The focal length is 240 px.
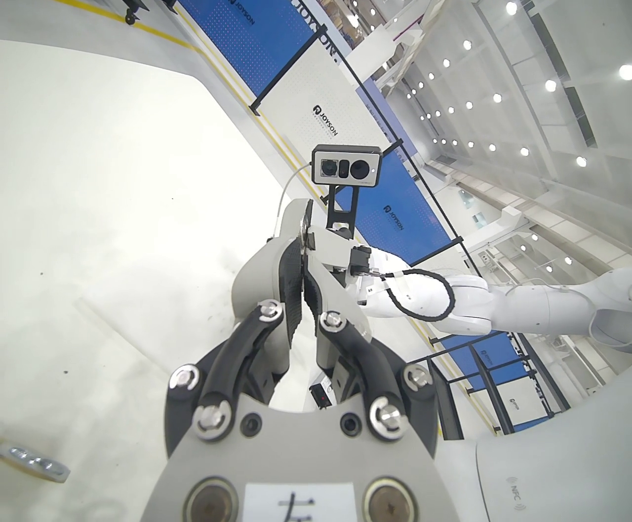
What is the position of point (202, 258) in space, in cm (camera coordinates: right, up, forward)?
(-14.1, 0.3, 31.6)

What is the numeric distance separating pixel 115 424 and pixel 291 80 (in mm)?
3118

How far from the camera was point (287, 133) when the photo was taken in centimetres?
281.2

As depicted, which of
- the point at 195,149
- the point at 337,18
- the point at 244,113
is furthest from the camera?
the point at 337,18

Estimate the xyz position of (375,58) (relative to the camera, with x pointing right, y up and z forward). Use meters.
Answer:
(1.448, 4.308, 4.824)

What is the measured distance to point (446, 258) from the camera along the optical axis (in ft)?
10.266

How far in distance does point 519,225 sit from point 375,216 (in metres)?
4.314

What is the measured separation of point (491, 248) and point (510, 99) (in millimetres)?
3294

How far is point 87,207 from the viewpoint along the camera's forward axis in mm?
227

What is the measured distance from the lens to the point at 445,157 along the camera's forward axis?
6680 millimetres

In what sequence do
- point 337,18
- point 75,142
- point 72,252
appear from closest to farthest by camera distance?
point 72,252 → point 75,142 → point 337,18

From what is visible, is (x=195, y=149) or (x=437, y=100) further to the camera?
(x=437, y=100)

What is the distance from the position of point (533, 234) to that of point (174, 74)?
703.7 cm

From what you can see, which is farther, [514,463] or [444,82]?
[444,82]

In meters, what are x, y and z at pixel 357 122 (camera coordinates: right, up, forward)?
(0.550, 1.515, 2.550)

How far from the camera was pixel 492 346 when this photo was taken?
332.6 centimetres

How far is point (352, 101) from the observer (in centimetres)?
245.8

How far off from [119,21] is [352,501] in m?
2.762

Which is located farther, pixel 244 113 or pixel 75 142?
pixel 244 113

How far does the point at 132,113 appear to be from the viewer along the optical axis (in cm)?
33.2

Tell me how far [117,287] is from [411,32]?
24.874ft

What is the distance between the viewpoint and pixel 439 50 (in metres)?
5.537

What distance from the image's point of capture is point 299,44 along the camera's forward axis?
230.6cm
